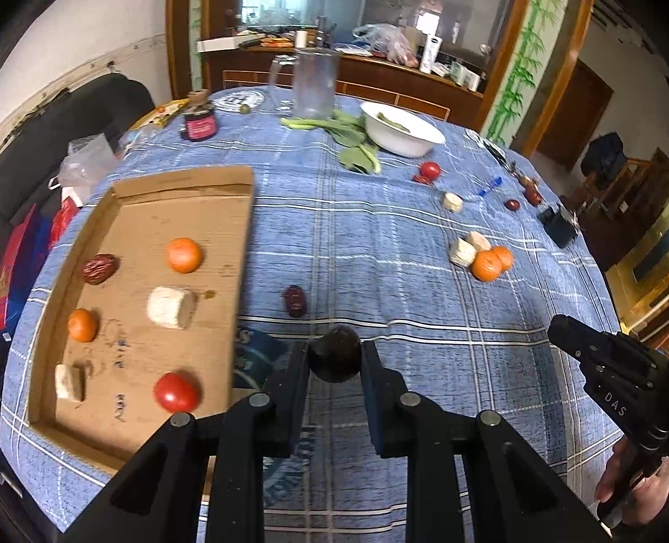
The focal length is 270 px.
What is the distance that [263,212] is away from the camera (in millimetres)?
284

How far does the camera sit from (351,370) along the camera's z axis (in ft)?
0.370

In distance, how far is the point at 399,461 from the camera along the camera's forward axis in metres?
0.154

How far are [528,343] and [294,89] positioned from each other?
0.518m

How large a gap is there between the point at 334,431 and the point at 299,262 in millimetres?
154

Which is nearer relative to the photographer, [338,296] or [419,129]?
[338,296]

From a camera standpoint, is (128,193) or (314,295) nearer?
(314,295)

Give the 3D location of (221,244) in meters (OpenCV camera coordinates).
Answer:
(-0.113, -0.028, 0.247)

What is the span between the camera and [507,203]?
37.6cm

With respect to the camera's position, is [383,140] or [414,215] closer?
[414,215]

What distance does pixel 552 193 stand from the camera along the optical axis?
0.464 metres

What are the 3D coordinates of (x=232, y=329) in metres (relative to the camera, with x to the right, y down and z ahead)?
(-0.081, 0.045, 0.194)

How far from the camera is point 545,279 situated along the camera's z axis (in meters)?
0.293

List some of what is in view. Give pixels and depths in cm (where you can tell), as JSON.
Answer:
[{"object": "tomato", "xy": [177, 392], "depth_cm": 14.0}, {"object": "cardboard tray", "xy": [134, 437], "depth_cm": 12.8}, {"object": "red date", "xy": [100, 268]}, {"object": "dark round fruit", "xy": [336, 360], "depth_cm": 11.0}]

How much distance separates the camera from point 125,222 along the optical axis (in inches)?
9.81

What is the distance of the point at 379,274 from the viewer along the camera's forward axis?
0.255 metres

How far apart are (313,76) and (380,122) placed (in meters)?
0.151

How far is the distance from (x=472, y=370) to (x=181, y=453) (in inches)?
9.16
